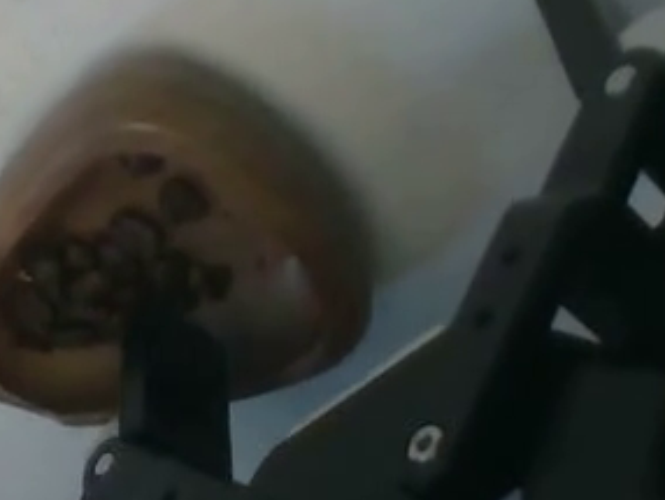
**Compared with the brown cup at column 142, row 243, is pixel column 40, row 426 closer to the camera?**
No.

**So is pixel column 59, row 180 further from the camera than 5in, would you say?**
Yes.

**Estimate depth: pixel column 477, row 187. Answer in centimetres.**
~28.3cm.

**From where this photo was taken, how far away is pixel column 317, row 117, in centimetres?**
~27.3cm.

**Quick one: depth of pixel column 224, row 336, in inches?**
~11.8in.

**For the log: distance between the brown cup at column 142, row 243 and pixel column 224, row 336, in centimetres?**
~2.8cm.

